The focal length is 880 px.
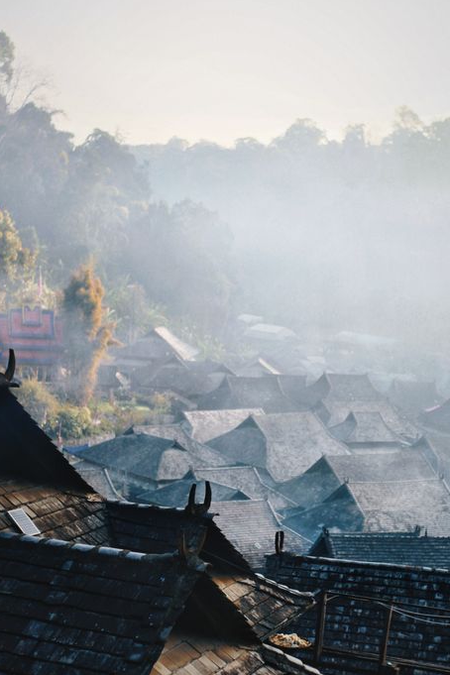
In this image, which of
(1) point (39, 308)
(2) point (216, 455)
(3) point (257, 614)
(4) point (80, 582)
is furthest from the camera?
(1) point (39, 308)

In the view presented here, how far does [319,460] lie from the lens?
1681 inches

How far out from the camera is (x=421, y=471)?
146 ft

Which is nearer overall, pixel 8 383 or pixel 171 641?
pixel 171 641

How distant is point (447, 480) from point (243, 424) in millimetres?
11761

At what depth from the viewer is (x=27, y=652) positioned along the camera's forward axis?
6541 mm

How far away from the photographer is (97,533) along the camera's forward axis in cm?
1055

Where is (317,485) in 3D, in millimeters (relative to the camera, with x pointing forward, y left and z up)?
(41661, -4391, -7002)

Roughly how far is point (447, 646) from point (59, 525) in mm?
7647

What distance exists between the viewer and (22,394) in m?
51.1

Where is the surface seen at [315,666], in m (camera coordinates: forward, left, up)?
(13.99, -1.44, -5.24)

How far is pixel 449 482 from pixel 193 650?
42.7m

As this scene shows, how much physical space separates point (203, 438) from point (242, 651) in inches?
1685

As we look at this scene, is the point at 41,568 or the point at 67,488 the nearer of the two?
the point at 41,568

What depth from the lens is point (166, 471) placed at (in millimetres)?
42439

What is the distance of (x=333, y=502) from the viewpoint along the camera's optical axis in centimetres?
3635

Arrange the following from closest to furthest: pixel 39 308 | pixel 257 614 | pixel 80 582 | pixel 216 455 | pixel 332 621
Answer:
pixel 80 582 → pixel 257 614 → pixel 332 621 → pixel 216 455 → pixel 39 308

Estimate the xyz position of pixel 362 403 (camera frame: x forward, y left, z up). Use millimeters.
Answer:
(63250, -9870, -4783)

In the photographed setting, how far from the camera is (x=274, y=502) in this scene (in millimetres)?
40258

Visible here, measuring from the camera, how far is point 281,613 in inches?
393

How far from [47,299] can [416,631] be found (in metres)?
58.4

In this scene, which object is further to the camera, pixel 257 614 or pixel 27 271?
pixel 27 271

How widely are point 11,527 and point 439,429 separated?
58.4 metres
